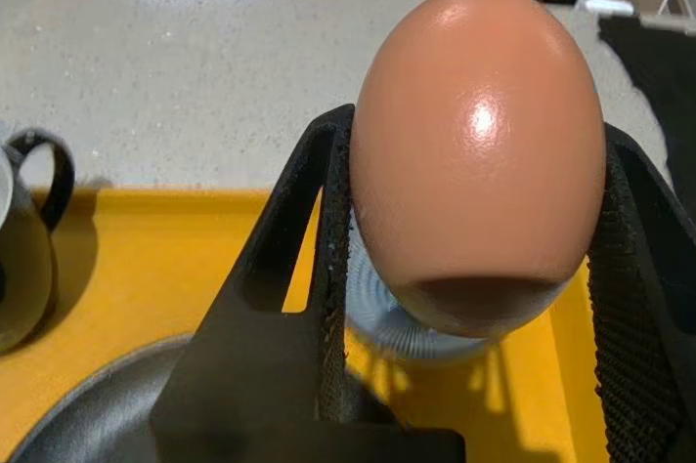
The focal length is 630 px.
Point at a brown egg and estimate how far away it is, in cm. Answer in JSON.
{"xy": [451, 259], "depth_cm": 9.0}
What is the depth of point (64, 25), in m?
0.46
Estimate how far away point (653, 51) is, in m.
0.52
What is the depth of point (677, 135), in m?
0.47
